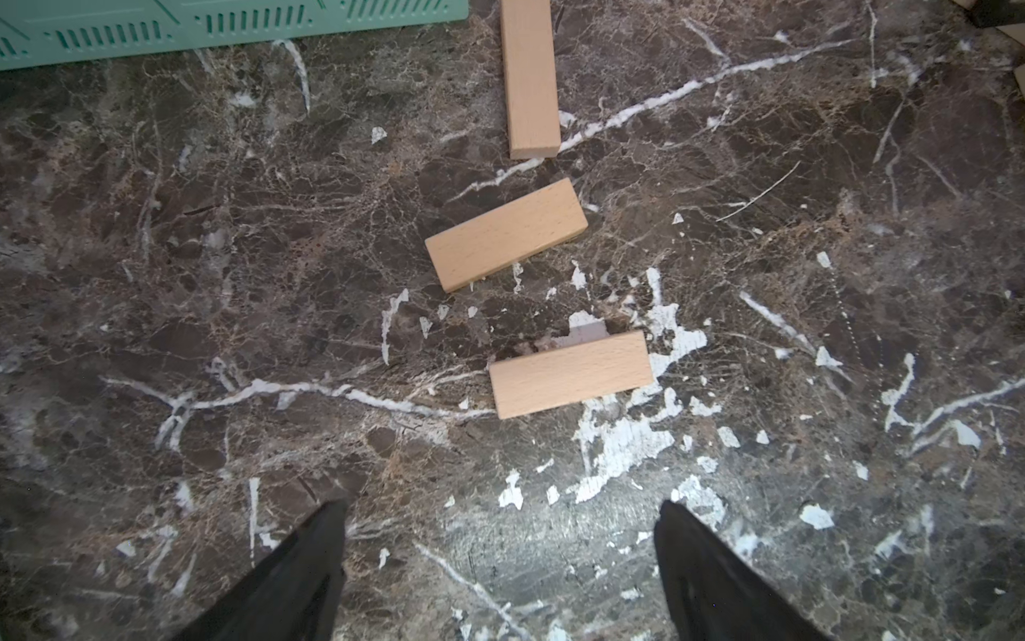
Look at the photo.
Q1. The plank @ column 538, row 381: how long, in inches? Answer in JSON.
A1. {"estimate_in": 3.5}

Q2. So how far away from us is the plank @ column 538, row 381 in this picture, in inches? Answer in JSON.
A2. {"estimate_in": 7.8}

